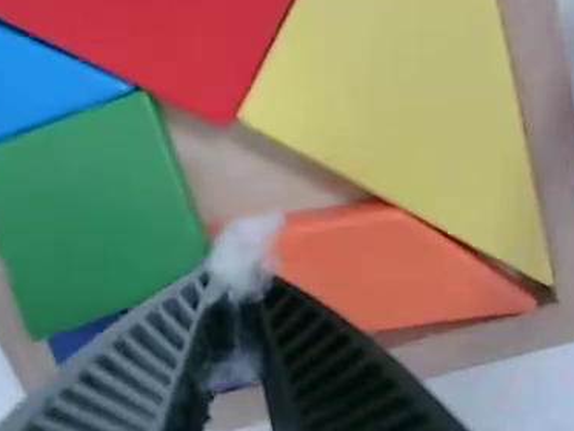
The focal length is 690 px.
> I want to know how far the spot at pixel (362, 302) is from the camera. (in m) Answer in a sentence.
The depth is 0.141 m.
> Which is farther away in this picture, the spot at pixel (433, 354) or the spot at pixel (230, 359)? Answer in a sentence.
The spot at pixel (433, 354) sits farther back.
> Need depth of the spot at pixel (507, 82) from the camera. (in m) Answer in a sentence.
Its depth is about 0.124 m.
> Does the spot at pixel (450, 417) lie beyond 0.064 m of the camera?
Yep
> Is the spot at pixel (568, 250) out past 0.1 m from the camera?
Yep
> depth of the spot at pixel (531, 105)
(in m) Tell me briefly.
0.126 m.
